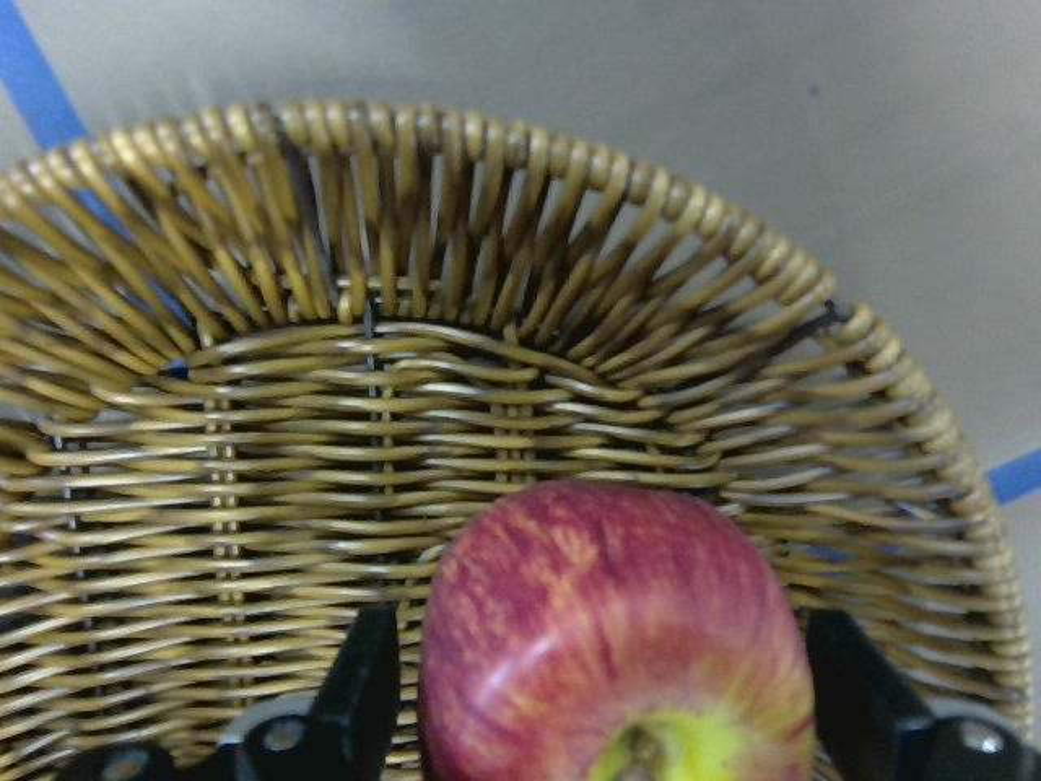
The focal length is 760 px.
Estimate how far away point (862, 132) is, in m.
0.17
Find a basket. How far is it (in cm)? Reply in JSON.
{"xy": [309, 329], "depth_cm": 16.2}
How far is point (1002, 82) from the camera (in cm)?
16.4
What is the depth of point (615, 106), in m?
0.16
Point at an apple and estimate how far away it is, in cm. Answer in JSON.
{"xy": [612, 638], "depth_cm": 10.5}
